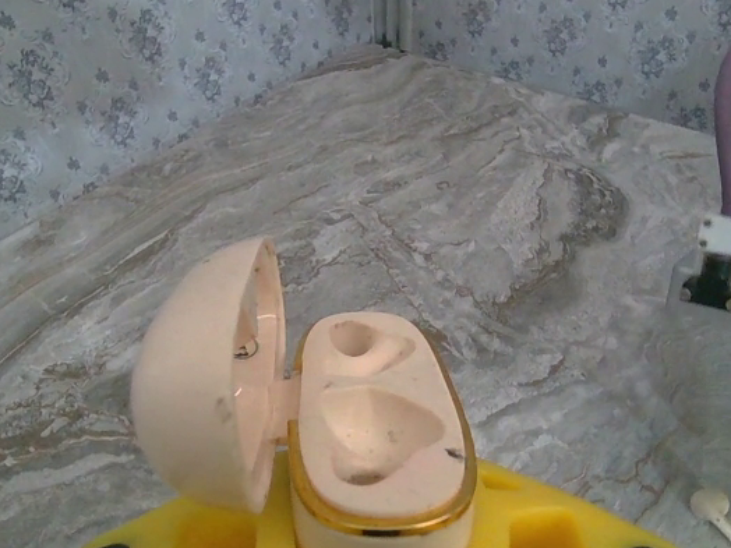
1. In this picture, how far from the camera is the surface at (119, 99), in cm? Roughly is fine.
51 centimetres.
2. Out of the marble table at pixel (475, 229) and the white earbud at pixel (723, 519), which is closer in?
The white earbud.
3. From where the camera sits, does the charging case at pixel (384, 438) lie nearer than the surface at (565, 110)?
Yes.
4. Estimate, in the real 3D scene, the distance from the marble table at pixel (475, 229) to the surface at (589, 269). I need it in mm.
94 millimetres.
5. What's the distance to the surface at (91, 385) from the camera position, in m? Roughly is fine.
0.35 metres.
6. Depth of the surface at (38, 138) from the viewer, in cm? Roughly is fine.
47 centimetres.
